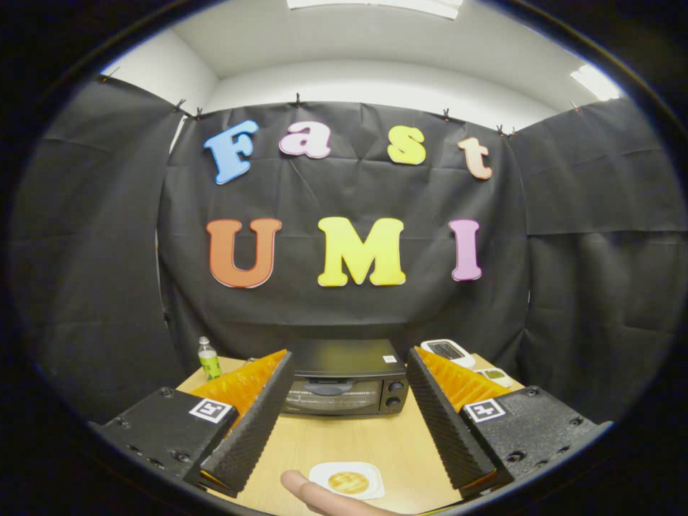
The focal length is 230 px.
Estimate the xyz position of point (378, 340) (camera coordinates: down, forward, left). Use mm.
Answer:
(290, 674, -106)

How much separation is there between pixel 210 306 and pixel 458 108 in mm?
1899

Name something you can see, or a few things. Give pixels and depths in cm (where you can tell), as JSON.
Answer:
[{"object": "wooden table", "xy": [346, 441], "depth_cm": 38.9}, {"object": "green-labelled bottle", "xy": [209, 359], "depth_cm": 55.7}, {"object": "smaller white gadget", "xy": [495, 375], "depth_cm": 58.4}, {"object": "small white plate", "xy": [370, 476]}]

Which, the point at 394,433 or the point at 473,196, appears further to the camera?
the point at 473,196

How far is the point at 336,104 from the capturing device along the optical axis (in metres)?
1.021

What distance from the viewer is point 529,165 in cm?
92.7

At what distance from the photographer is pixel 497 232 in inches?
38.85

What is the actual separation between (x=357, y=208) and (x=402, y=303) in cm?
48.9

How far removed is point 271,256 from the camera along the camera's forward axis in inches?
35.59

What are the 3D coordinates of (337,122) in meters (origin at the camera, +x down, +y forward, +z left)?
(-0.796, 1.017, 0.037)

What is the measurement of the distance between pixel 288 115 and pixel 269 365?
131.5cm

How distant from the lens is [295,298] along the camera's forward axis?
88.6cm

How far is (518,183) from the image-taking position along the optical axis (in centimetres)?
100.6

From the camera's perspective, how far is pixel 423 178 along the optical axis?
1.024 m

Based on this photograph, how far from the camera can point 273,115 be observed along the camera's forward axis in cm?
98.9

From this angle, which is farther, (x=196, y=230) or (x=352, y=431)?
(x=196, y=230)

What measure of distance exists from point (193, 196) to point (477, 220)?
133.7cm

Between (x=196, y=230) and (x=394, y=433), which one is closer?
(x=394, y=433)
